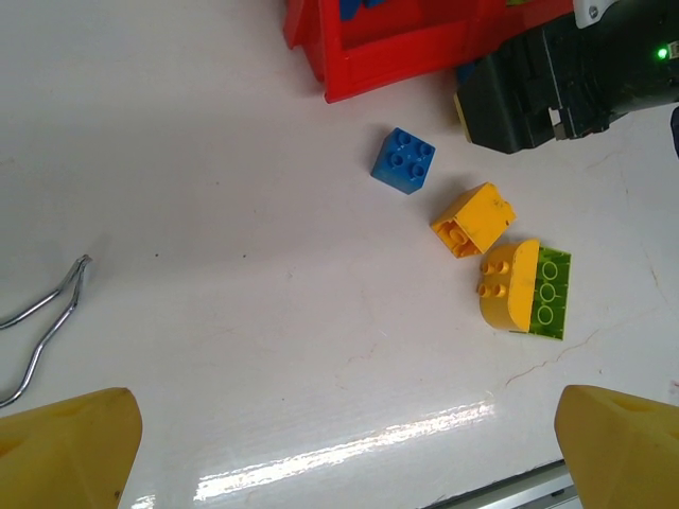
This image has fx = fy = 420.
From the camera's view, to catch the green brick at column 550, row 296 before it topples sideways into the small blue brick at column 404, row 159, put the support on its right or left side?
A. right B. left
B. left

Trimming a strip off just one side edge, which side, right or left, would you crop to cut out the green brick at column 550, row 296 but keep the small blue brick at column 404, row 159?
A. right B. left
A. right

